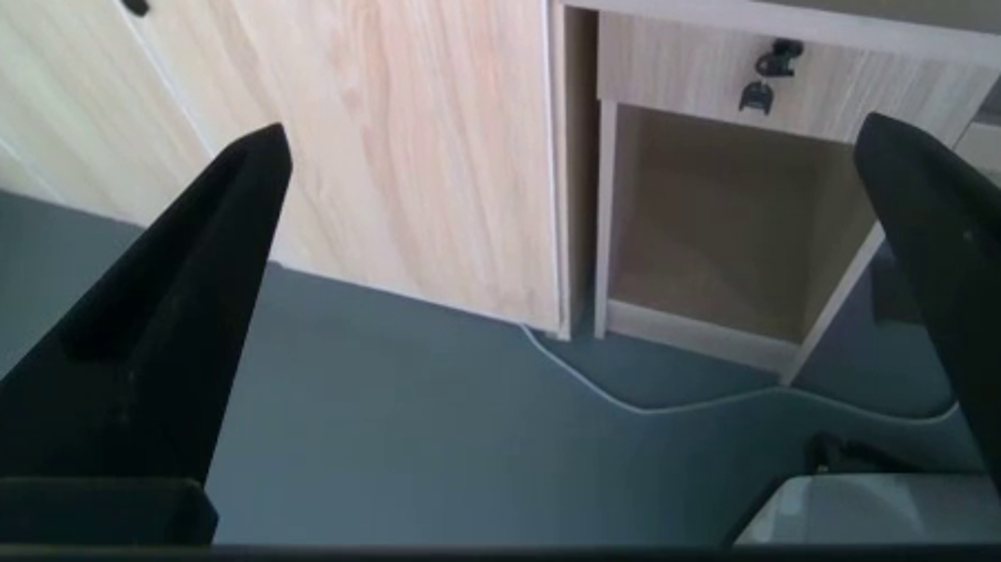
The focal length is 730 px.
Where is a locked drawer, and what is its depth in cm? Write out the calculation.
Pixel: (702, 72)
Opposite edges: (600, 56), (971, 114)
Span in the image = sqrt((971 - 600)**2 + (114 - 56)**2) = 376 px
Physical span ~ 28.4 cm
Distance = focal length * physical span / span in the image = 730 * 28.4 / 376 = 55.1 cm
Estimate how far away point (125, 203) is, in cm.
110.8
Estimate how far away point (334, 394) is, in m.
1.091
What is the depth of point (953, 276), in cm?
10.3
